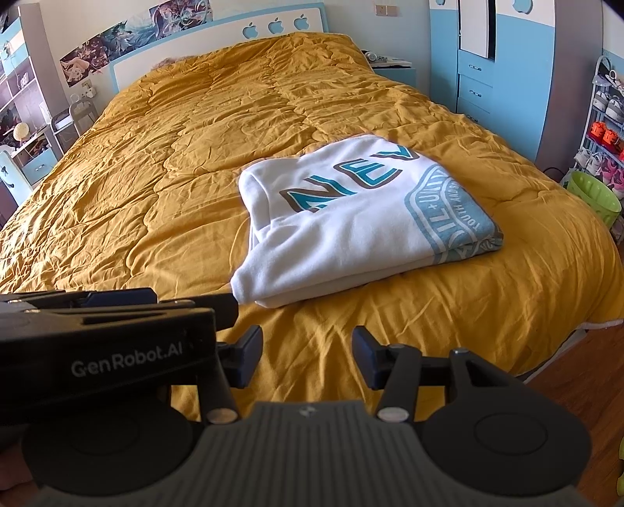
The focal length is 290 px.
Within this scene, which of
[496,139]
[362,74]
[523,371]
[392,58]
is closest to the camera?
[523,371]

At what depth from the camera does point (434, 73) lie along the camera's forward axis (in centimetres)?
176.1

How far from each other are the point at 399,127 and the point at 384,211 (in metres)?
0.384

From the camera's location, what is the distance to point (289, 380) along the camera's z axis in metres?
0.212

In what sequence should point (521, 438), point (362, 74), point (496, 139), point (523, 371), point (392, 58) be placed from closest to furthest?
point (521, 438), point (523, 371), point (496, 139), point (362, 74), point (392, 58)

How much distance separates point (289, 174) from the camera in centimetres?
37.9

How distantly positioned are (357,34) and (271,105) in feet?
4.827

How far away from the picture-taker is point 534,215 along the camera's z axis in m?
0.283

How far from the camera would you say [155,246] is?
0.361m

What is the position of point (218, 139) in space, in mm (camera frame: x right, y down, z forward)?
(-215, -293, 629)

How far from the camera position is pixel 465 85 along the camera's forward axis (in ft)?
4.867

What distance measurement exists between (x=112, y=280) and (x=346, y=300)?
12.14 inches

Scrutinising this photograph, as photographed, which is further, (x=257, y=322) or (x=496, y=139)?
(x=496, y=139)

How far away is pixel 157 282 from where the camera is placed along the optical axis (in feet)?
0.994

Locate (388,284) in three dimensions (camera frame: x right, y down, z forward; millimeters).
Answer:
(68, 19, 243)

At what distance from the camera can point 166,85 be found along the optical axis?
50.49 inches

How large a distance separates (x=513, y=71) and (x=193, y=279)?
1.738 metres

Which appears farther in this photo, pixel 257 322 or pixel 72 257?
pixel 72 257

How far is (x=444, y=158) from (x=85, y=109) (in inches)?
86.14

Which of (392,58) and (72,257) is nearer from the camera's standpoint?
(72,257)

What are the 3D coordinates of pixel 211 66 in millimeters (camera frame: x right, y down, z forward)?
(-551, -1104, 1319)

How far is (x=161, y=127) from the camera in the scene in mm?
956

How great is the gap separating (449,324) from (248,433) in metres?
0.208
